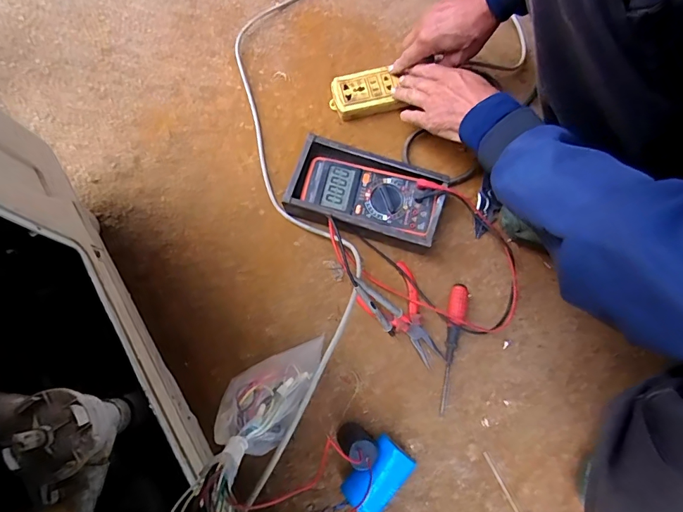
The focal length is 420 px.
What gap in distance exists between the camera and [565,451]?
54.1 centimetres

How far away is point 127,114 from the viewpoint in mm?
670

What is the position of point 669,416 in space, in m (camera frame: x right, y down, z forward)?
(0.154, 0.076, 0.195)

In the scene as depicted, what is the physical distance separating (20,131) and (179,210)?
20.8 centimetres

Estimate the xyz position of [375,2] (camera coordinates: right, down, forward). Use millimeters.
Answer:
(60, -442, 724)

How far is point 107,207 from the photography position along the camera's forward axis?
0.62m

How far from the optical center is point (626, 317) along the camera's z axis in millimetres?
264

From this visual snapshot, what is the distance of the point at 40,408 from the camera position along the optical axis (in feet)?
1.04

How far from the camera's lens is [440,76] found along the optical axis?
0.56m

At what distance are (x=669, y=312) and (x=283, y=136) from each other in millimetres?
547

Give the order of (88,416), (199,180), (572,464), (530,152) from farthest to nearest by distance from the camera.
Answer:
(199,180), (572,464), (530,152), (88,416)

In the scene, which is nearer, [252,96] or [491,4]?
[491,4]

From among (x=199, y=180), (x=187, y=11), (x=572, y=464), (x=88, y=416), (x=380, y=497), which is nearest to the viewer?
(x=88, y=416)

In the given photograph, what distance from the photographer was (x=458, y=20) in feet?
1.76

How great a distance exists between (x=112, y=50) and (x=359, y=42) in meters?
0.42

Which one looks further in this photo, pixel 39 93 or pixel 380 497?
pixel 39 93

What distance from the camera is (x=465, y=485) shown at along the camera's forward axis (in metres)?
0.53

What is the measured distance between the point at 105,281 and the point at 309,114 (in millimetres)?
387

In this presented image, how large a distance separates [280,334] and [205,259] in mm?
155

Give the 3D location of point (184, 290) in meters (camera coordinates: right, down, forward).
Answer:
(-0.220, 0.049, 0.584)

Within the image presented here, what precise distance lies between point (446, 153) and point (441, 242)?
0.14 meters

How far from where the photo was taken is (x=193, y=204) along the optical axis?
620 mm

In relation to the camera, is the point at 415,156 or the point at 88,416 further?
the point at 415,156
